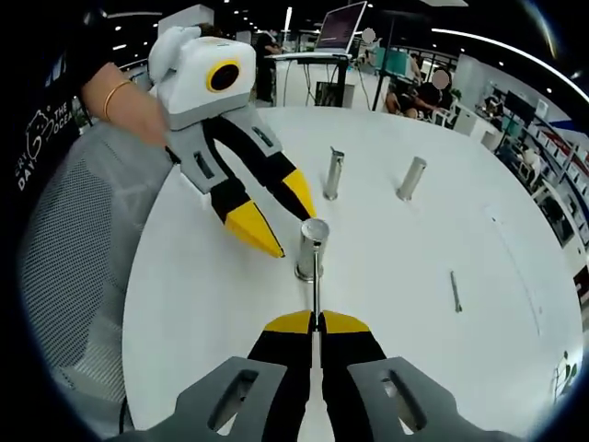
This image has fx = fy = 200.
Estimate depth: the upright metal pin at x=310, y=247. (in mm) 133
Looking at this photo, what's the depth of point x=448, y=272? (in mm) 184
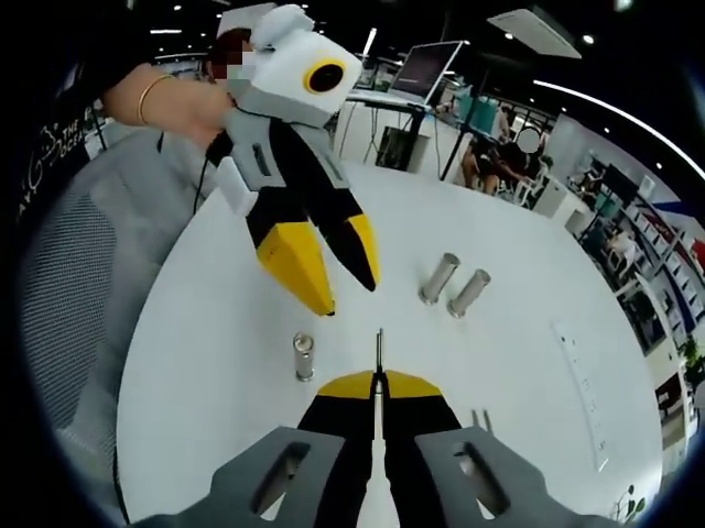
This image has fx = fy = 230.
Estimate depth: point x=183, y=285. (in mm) 202
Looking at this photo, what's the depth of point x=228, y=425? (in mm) 129
